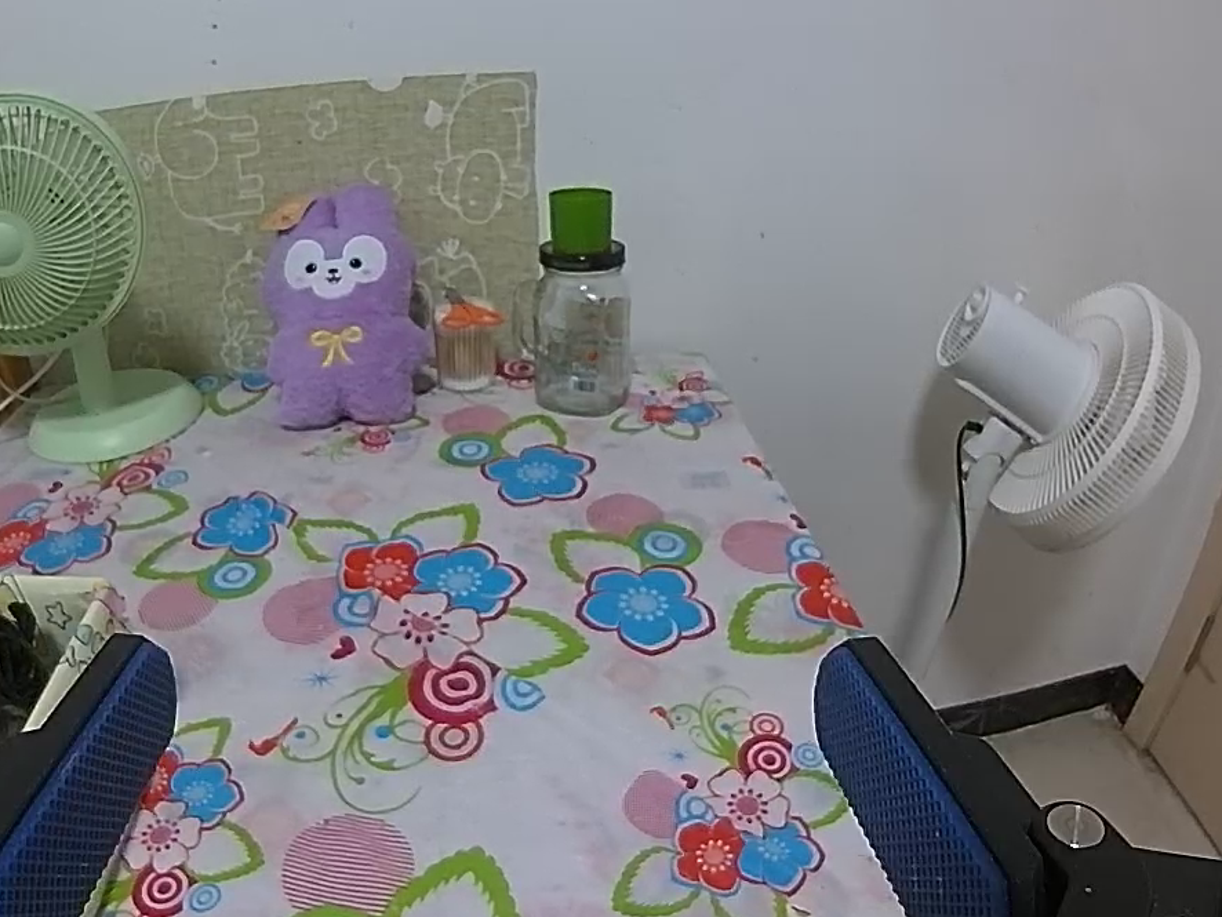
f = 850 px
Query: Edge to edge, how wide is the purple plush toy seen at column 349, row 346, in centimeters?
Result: 12.5 centimeters.
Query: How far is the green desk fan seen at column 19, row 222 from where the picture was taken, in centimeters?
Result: 55.5 centimeters.
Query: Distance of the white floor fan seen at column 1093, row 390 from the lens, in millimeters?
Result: 672 millimeters.
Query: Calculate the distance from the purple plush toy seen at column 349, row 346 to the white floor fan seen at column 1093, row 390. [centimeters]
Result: 70.1 centimeters.
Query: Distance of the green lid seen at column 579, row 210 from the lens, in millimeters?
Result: 665 millimeters.
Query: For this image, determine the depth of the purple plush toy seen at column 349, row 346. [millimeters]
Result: 708 millimeters.
